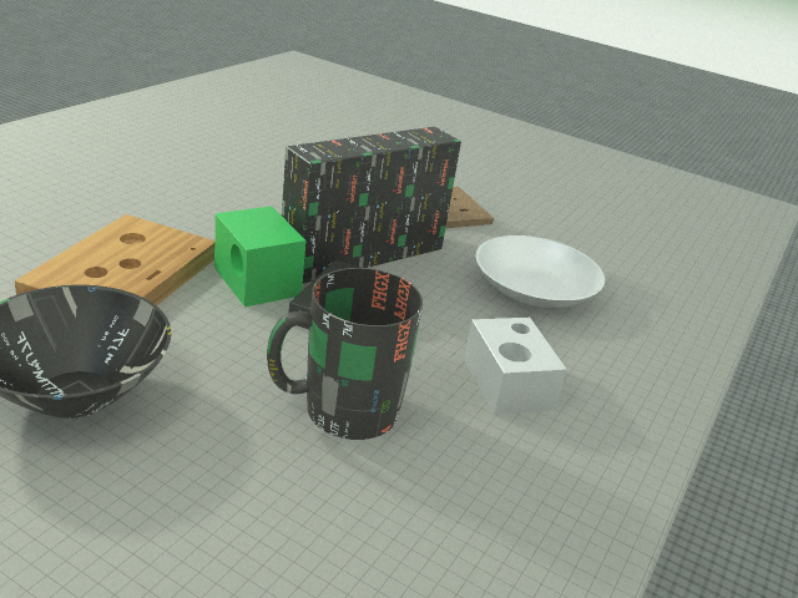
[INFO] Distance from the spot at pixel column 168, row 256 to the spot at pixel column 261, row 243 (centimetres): 9.7 centimeters
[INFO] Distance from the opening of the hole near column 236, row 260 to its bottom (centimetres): 0.7 centimeters
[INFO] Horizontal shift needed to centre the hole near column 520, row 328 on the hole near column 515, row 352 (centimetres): 3.6 centimeters
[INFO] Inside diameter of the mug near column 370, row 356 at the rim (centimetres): 7.3 centimeters
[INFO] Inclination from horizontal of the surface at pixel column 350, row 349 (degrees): 89°
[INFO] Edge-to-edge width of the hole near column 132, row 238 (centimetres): 2.3 centimeters
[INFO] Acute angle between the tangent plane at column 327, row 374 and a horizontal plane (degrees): 88°
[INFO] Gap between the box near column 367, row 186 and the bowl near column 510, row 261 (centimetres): 4.6 centimeters
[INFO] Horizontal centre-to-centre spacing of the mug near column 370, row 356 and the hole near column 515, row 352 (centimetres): 12.7 centimeters
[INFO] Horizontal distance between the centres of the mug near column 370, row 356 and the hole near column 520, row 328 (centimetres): 15.0 centimeters
